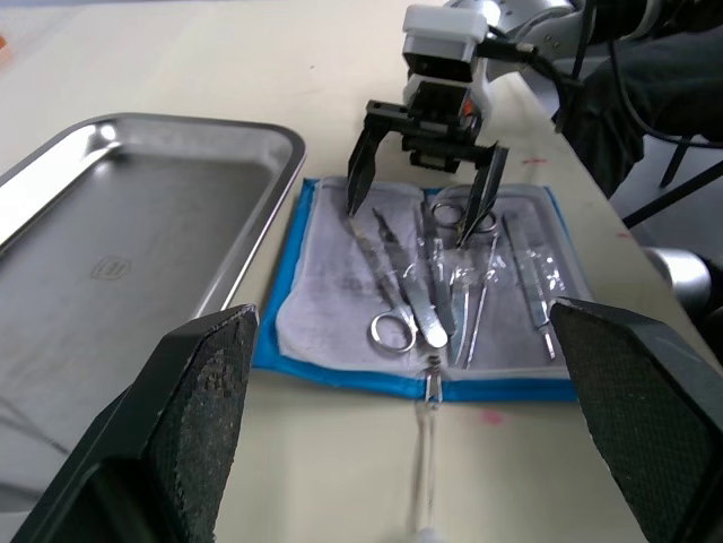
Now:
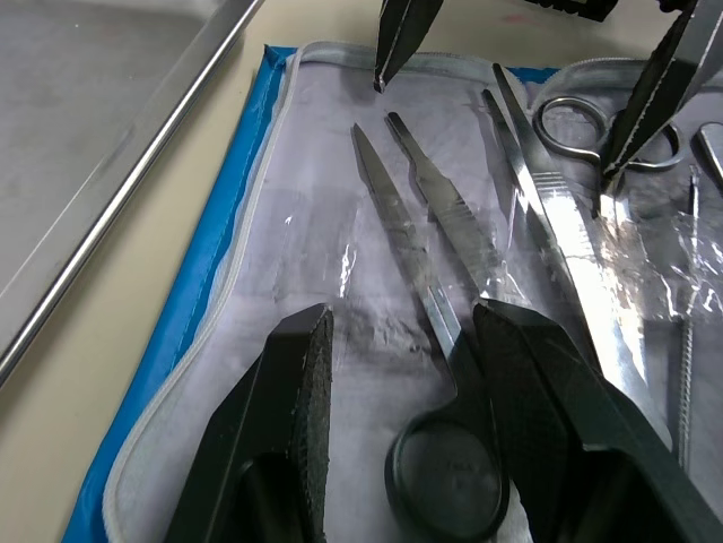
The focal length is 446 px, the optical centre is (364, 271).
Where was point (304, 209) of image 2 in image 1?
[329, 243]
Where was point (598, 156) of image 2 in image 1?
[457, 225]
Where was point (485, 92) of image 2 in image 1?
[410, 197]
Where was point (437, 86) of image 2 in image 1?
[388, 194]
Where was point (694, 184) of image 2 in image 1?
[495, 237]
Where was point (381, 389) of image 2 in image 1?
[364, 305]
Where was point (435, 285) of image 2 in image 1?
[386, 271]
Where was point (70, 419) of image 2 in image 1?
hidden
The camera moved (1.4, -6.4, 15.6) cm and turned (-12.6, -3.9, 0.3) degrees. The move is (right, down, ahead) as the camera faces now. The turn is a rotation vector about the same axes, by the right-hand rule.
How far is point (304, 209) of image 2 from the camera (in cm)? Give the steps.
Match in image 1: (329, 243)
Lens distortion: small
Corrected for the turn = (329, 243) rotated by (12.6, 3.9, -0.3) degrees = (358, 142)
Shift in y = 142 − 209 = -67 px
Pixels from centre = 142 − 271 = -129 px
Depth = (focal length × move down − pixels from centre × move ahead) / shift = (446 × (-6.4) − (-129) × 15.6) / (-67) = (-2854.4 − (-2012.4)) / (-67) = -842 / (-67) = 12.6 cm
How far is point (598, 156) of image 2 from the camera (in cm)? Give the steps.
Match in image 1: (457, 225)
Lens distortion: small
Corrected for the turn = (457, 225) rotated by (12.6, 3.9, -0.3) degrees = (494, 119)
Shift in x = 494 − 598 = -104 px
Pixels from centre = 494 − 364 = 130 px
Depth = (focal length × move right − pixels from centre × move ahead) / shift = (446 × 1.4 − 130 × 15.6) / (-104) = (624.4 − 2028) / (-104) = -1403.6 / (-104) = 13.5 cm
